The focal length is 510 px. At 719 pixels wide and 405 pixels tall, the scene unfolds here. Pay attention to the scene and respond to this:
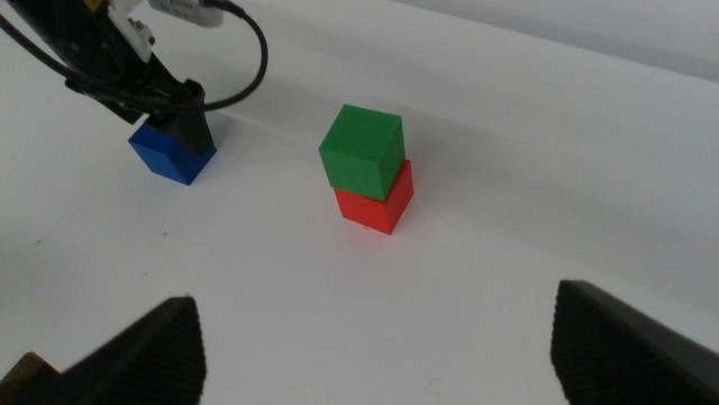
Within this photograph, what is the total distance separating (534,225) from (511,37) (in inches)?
9.62

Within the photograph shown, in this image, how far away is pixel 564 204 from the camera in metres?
0.435

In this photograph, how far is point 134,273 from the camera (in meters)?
0.449

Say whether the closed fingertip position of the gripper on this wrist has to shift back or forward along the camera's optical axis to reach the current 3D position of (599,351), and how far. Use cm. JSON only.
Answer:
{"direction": "back", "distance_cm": 1.8}

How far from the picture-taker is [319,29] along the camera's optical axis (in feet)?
1.990

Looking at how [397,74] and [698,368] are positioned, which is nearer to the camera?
[698,368]

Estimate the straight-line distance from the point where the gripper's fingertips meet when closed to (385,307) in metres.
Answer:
0.289

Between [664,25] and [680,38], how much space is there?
0.022 m

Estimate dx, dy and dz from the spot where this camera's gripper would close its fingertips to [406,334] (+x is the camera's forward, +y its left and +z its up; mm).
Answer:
(270, -34, -67)

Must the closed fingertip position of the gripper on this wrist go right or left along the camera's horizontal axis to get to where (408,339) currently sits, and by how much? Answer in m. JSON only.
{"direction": "right", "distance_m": 0.036}

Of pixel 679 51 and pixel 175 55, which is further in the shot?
pixel 175 55

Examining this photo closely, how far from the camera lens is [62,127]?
564 mm

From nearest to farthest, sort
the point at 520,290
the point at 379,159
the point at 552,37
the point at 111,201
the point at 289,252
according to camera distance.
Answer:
the point at 379,159 < the point at 520,290 < the point at 289,252 < the point at 111,201 < the point at 552,37

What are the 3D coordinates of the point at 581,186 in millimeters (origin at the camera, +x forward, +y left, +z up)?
(443, -199, 16)

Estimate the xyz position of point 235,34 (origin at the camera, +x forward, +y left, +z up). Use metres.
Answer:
(0.618, 0.141, 0.207)

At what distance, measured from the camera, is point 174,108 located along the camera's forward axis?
417mm

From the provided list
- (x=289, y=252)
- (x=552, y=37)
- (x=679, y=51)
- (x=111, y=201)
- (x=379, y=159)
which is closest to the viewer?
(x=379, y=159)

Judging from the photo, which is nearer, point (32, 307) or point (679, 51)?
point (32, 307)

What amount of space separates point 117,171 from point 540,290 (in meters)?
0.417

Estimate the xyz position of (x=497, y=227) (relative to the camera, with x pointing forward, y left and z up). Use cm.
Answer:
(43.0, -12.3, -1.9)

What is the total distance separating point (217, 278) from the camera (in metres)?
0.436

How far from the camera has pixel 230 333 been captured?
1.335 ft

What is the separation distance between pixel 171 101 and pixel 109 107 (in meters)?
0.066

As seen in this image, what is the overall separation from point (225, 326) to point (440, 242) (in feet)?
0.625

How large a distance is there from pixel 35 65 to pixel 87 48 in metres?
0.329

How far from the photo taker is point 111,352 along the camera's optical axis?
89 millimetres

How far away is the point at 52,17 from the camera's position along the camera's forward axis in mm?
354
